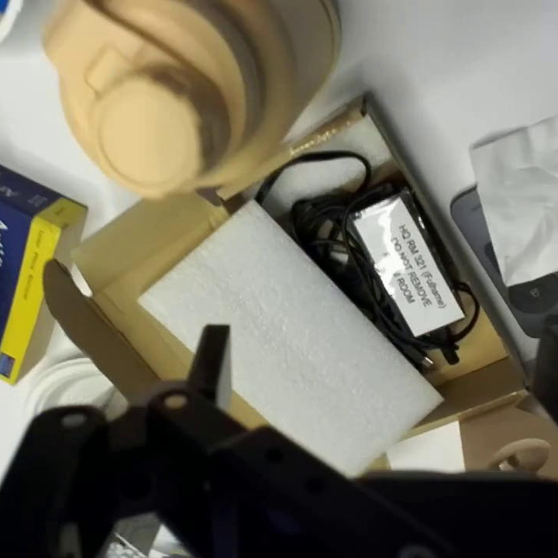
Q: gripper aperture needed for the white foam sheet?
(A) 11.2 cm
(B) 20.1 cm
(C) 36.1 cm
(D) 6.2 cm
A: A
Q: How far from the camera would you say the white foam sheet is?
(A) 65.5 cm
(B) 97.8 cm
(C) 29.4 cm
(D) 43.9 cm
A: D
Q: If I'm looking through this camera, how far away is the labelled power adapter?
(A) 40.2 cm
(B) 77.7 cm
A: A
